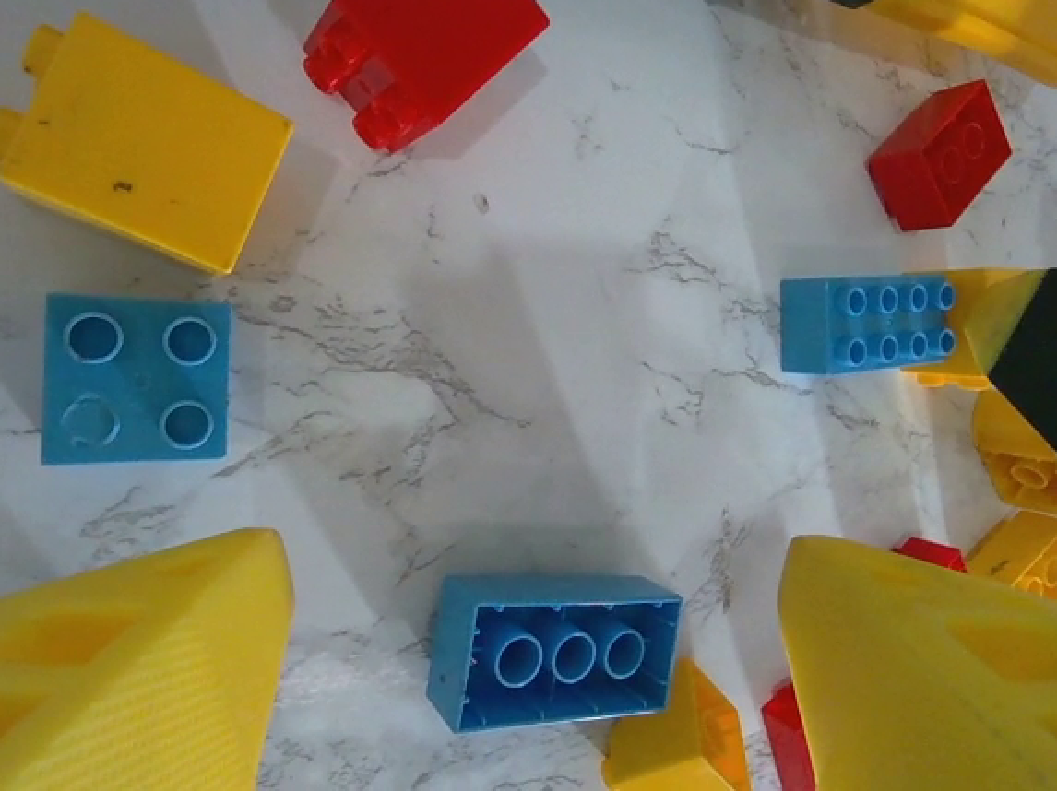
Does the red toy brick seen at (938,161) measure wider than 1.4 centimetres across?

yep

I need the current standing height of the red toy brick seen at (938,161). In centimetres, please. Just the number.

2.4

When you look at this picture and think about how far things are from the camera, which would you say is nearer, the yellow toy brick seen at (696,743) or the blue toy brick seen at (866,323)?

yellow toy brick

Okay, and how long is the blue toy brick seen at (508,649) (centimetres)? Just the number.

6.6

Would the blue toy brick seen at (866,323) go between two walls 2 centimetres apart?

nope

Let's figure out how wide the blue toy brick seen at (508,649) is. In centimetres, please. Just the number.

3.5

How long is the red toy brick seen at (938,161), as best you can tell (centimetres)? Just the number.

5.3

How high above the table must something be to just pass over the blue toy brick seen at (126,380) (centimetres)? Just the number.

2.4

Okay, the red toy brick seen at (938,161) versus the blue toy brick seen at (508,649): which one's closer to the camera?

blue toy brick

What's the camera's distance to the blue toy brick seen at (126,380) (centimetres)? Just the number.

13.5

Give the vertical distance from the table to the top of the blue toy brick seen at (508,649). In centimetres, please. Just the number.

2.4

